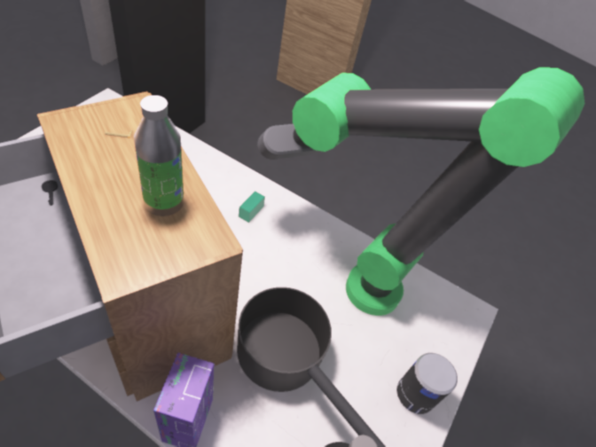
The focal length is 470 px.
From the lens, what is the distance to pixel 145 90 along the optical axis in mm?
1769

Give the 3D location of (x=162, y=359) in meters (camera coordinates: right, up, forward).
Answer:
(-0.217, -0.219, 0.735)

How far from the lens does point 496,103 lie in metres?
0.58

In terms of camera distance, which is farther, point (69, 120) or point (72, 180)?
point (69, 120)

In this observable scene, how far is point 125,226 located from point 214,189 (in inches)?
21.41

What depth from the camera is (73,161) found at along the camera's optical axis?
680 mm

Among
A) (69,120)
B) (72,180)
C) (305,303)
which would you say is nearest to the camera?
(72,180)

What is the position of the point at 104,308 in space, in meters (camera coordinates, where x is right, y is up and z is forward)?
(-0.246, -0.107, 0.575)

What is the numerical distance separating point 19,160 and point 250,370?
53.6 cm

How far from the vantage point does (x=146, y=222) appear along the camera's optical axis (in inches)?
24.78

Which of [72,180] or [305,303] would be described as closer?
[72,180]

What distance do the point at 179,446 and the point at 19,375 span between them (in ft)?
2.95

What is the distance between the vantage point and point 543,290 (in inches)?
75.15

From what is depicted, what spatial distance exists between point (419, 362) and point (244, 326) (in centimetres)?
33.0

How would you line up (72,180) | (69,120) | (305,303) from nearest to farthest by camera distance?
(72,180) → (69,120) → (305,303)

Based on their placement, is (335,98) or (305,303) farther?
(305,303)

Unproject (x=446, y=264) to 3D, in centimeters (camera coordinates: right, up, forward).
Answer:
(59.6, -16.6, 191.8)

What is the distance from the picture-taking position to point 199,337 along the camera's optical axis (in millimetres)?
745

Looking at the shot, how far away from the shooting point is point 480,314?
103.8cm

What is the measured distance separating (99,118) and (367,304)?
2.037 feet

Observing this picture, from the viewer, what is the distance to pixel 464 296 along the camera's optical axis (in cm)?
106.2

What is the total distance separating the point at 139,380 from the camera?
0.75 m

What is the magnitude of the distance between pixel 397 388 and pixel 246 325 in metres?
0.31
